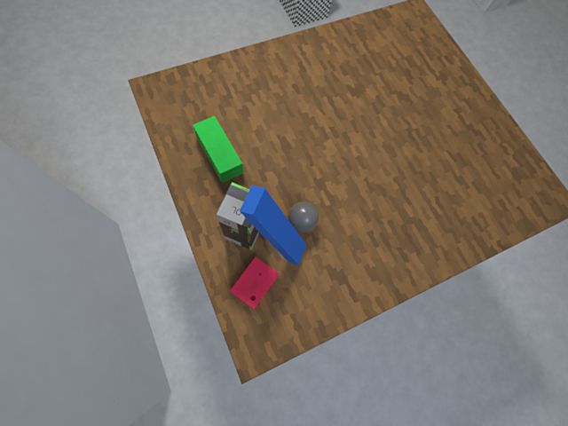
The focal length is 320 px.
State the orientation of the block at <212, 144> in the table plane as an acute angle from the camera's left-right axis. Around 60 degrees.
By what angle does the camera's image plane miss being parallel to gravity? Around 71 degrees.
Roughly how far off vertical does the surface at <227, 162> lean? Around 90 degrees.
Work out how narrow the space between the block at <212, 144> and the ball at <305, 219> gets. Around 14.4 centimeters.
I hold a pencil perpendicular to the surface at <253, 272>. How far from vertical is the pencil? Around 1 degree.
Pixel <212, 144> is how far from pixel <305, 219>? Around 26.9 centimeters.
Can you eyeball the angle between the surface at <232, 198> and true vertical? Around 90 degrees.
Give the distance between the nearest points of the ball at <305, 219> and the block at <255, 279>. Around 9.5 centimeters.
